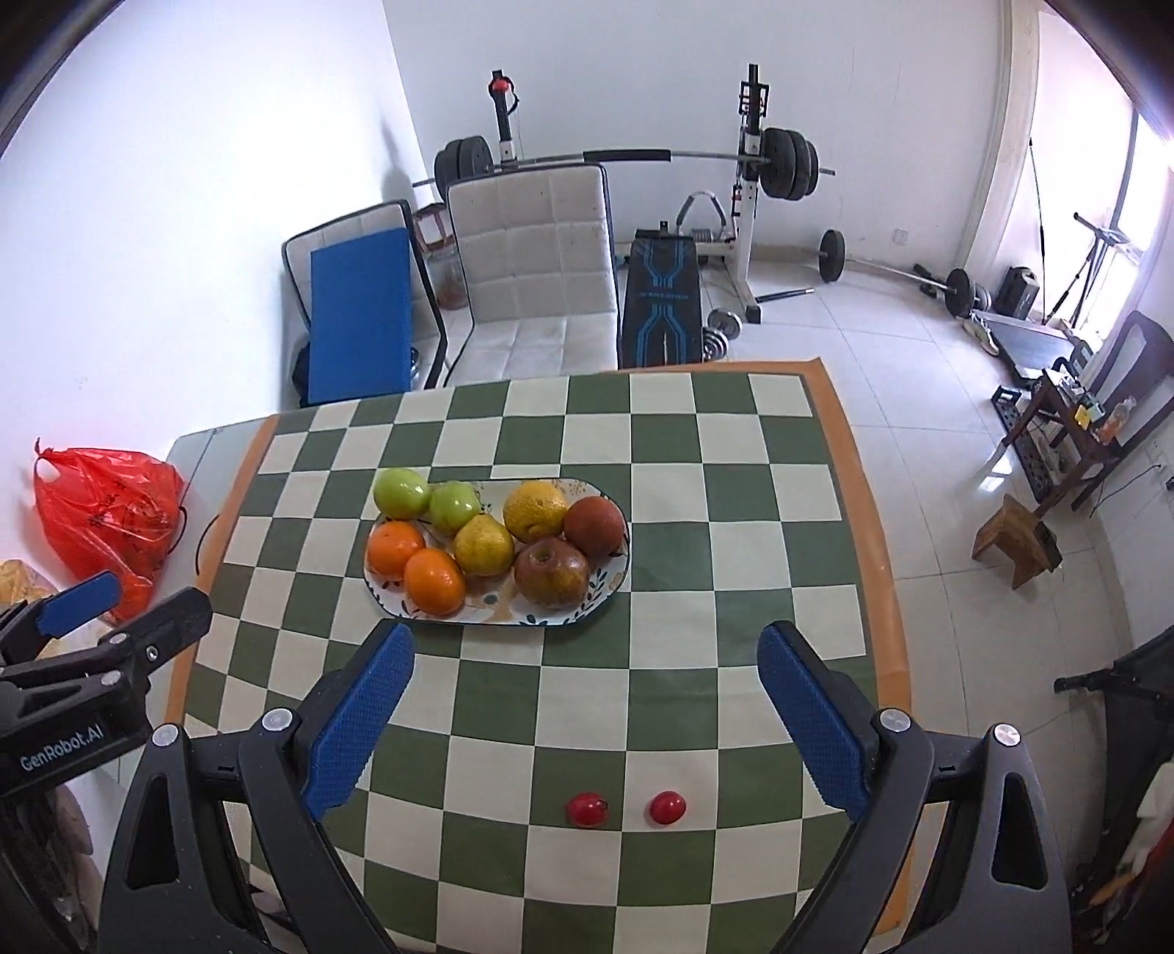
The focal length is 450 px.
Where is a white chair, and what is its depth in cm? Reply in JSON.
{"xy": [535, 265], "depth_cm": 102.3}
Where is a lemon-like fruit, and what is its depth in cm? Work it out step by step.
Pixel: (535, 509)
Opposite edges: (503, 519), (566, 501)
Span in pixels = sqrt((566 - 503)^2 + (519 - 501)^2) = 66 px
Real span ≈ 5.9 cm
Depth = focal length * real span / span in pixels = 450 * 5.9 / 66 = 40.2 cm
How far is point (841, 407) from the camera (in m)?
0.506
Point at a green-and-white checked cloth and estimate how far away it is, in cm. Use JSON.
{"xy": [704, 587], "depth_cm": 40.8}
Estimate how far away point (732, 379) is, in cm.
54.6
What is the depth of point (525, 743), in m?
0.347
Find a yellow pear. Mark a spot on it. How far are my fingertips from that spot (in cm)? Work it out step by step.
Where the fingertips would meet: pixel (586, 622), depth ≈ 12.9 cm
Yellow pear: pixel (481, 545), depth ≈ 38.6 cm
Ahead = object depth - fingertip depth = 38.6 - 12.9 = 25.7 cm
Right of the fingertips ≈ -8.9 cm
Down from the fingertips ≈ 0.5 cm
Straight-line distance = sqrt(ahead^2 + right^2 + down^2) = sqrt(25.7^2 + (-8.9)^2 + 0.5^2) = 27.2 cm
